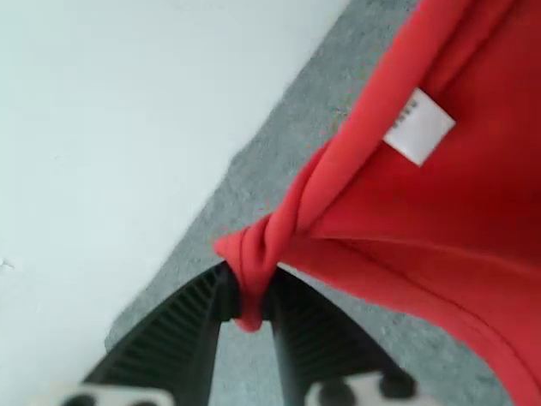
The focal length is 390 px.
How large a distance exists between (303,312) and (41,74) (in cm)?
38.1

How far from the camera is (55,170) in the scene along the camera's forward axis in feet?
1.427

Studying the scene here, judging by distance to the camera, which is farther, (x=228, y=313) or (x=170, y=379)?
(x=228, y=313)

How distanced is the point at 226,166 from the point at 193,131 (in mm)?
71

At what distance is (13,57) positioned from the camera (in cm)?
35.3

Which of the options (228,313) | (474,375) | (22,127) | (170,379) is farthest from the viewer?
(22,127)

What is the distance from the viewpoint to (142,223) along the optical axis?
0.522 m

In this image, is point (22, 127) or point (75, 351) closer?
point (22, 127)

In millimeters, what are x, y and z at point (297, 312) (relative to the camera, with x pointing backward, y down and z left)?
(-107, 30, -8)

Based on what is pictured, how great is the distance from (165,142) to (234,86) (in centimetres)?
10.6

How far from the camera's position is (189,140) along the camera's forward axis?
18.54 inches

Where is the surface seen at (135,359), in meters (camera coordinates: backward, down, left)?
(-0.086, 0.035, 0.030)

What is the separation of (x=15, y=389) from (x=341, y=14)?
0.750 meters

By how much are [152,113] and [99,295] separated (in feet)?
0.978

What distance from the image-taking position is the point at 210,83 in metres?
0.438

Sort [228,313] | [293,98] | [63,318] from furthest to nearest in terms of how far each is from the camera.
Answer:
[63,318] > [293,98] > [228,313]

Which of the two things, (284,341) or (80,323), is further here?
(80,323)

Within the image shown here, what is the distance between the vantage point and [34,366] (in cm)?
61.7

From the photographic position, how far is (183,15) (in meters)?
0.383

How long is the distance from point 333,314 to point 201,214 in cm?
44.7

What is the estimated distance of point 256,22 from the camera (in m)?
0.414

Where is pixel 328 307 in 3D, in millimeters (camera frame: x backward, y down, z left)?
(-106, 29, -16)

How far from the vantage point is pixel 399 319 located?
0.967 ft
